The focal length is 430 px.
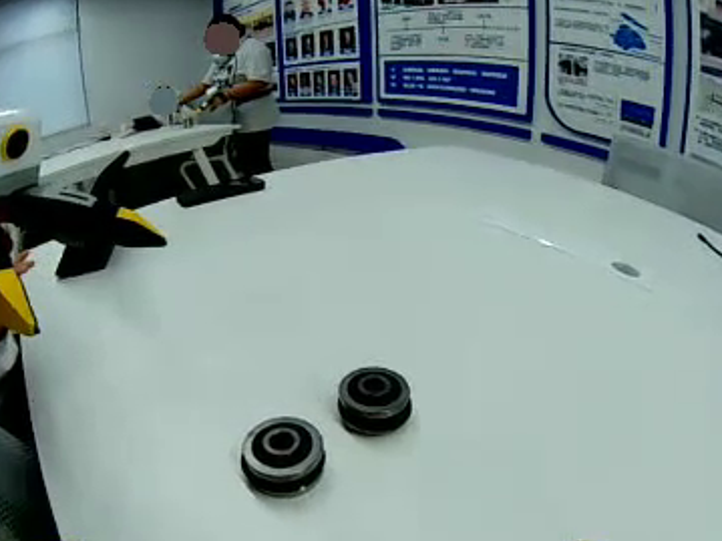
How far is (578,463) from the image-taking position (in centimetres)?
20.5

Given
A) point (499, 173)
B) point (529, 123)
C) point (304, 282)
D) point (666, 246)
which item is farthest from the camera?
point (529, 123)

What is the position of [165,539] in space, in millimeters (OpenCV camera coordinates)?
(-93, 125, 157)

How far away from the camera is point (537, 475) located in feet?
0.654

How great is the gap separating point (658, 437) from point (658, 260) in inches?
15.76

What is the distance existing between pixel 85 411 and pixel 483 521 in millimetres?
260

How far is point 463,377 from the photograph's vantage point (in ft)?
0.915

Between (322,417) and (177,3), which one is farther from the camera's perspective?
(177,3)

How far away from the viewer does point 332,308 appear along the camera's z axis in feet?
1.181

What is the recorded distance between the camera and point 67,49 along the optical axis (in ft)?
10.202

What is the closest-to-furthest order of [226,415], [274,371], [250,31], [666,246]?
[226,415], [274,371], [666,246], [250,31]

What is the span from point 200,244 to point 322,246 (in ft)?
0.512

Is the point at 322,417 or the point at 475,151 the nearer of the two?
the point at 322,417

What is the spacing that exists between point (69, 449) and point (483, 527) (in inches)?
9.72

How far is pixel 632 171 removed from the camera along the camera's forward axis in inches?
35.85

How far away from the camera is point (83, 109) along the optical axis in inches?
134.59

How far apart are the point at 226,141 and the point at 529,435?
2.306 meters

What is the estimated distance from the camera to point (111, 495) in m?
0.177

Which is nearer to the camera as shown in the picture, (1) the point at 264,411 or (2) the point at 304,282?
(1) the point at 264,411

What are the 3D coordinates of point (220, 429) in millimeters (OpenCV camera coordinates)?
(-83, 92, 229)

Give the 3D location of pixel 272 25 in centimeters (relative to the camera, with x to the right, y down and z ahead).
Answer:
(-72.1, -224.4, 332.2)

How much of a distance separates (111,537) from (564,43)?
2431mm

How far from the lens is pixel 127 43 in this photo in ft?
11.446
